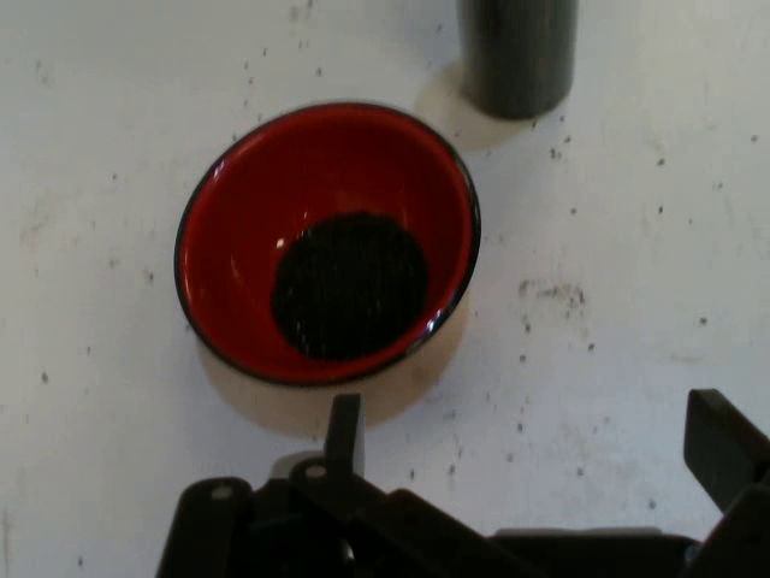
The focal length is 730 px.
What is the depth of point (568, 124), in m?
0.427
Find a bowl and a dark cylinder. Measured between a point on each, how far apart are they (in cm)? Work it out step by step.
Bowl: at (329, 241), depth ≈ 42.3 cm
Dark cylinder: at (516, 54), depth ≈ 38.7 cm
Gap across the image ≈ 14.0 cm
Depth gap = 42.3 − 38.7 = 3.6 cm
Straight-line distance = √(gap across the image² + depth gap²) = √(14.0² + 3.6²) = 14.5 cm
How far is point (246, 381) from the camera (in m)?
0.404
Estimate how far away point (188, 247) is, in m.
0.377
